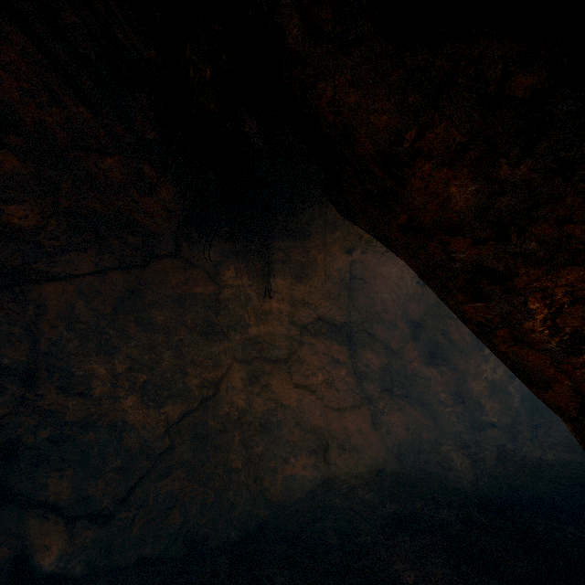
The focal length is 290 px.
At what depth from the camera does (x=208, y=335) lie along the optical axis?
5.55 metres

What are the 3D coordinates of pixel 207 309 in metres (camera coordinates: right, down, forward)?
(-1.65, 0.33, 5.65)

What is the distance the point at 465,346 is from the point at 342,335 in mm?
4279

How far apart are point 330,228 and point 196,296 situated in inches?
116

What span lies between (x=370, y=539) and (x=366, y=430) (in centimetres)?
240

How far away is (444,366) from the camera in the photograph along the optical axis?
833cm

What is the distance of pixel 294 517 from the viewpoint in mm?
4594

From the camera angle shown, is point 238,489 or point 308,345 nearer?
point 238,489

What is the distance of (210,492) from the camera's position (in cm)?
440

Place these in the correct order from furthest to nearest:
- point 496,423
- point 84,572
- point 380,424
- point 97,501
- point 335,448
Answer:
point 496,423 → point 380,424 → point 335,448 → point 97,501 → point 84,572

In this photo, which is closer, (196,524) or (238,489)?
(196,524)

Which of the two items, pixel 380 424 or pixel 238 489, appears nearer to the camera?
pixel 238 489

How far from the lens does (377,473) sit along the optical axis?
17.0 ft

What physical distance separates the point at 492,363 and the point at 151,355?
1025 cm

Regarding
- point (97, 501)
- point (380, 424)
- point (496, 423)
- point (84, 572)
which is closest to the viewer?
point (84, 572)

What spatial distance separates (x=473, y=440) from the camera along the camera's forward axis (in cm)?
616

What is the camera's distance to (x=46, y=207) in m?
3.36

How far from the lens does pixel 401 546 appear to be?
359 centimetres

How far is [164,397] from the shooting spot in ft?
16.9

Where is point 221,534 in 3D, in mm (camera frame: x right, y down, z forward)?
(-983, 3355, 4059)

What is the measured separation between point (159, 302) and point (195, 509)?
10.5ft

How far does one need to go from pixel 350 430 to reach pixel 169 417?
3.53 meters

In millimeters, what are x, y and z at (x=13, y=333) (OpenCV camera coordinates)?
(-3804, 554, 3984)
